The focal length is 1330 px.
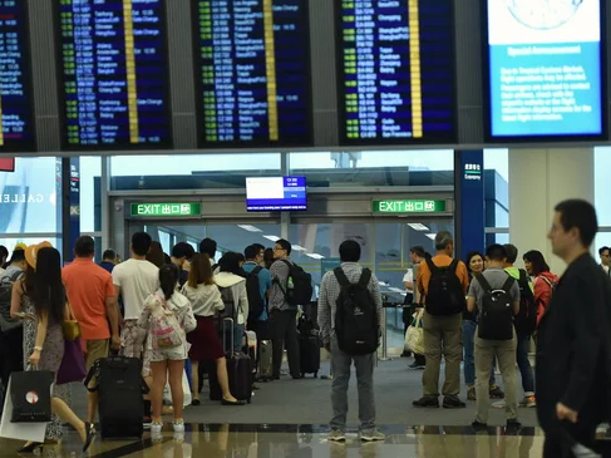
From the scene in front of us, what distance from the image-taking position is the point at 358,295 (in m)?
10.2

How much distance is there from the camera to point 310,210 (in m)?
24.9

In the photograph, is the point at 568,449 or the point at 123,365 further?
the point at 123,365

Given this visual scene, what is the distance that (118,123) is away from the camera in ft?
25.3

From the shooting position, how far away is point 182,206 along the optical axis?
25.1 m

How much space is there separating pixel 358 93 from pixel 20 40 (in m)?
2.04

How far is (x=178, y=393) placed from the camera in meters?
10.9

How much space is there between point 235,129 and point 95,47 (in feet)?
3.20

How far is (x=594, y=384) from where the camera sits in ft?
17.0

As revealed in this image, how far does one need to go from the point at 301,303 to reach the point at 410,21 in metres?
8.03

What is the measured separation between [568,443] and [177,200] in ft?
66.8

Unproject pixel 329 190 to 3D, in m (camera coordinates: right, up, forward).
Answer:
(0.44, 0.72, 24.66)

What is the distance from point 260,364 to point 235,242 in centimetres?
914

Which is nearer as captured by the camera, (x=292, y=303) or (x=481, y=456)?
(x=481, y=456)

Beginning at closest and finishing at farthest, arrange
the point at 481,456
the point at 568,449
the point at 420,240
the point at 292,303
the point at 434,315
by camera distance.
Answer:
the point at 568,449 → the point at 481,456 → the point at 434,315 → the point at 292,303 → the point at 420,240

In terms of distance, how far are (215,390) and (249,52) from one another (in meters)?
6.69

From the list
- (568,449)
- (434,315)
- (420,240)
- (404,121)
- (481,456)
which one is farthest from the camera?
(420,240)

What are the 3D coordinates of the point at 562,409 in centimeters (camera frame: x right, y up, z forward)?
(99, -69, 511)

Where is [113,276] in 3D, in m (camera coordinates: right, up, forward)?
(-1.64, -0.41, 11.29)

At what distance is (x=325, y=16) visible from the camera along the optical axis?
761cm

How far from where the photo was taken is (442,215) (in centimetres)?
2442

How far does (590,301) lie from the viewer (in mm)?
5207
